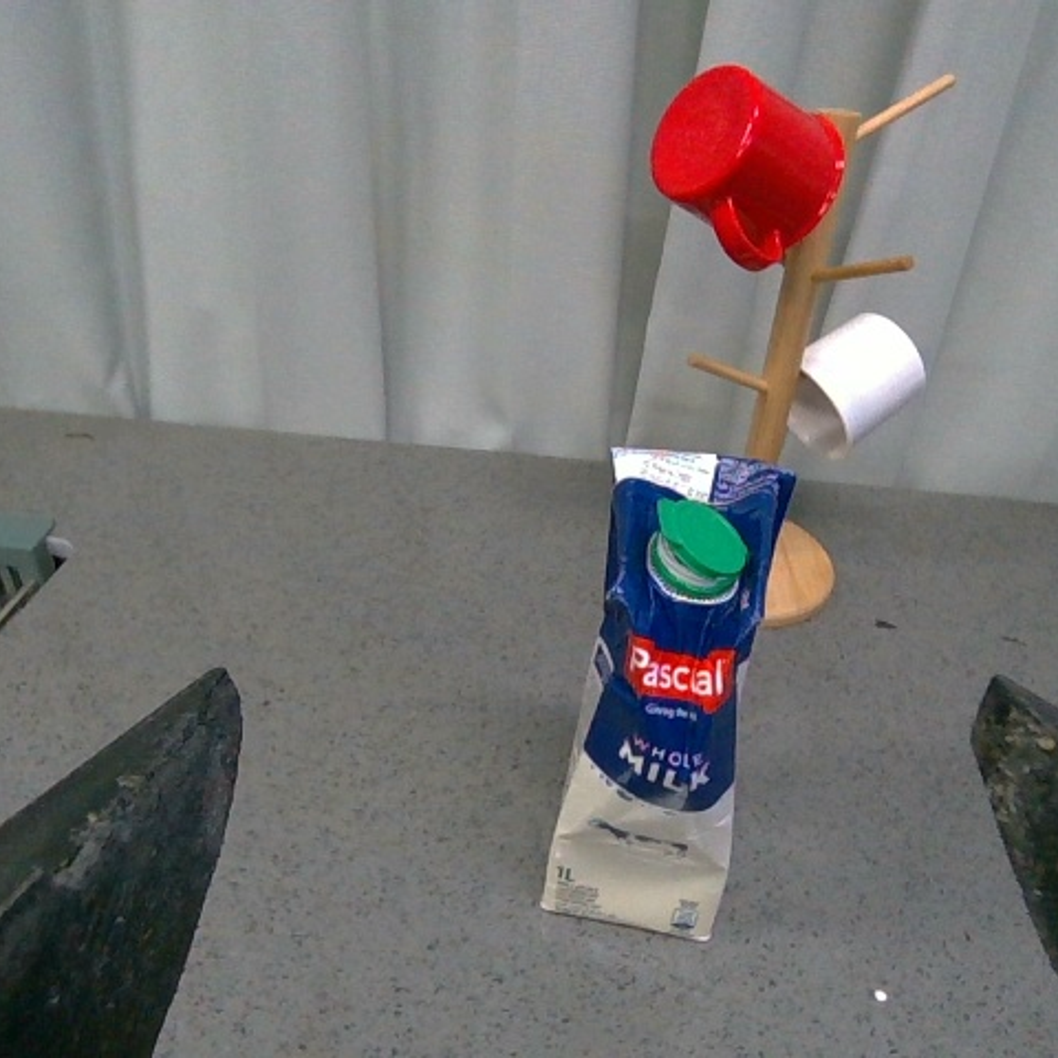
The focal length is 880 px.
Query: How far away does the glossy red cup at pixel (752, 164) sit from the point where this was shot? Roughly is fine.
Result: 398 mm
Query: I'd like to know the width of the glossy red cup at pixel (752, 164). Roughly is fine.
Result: 90 mm
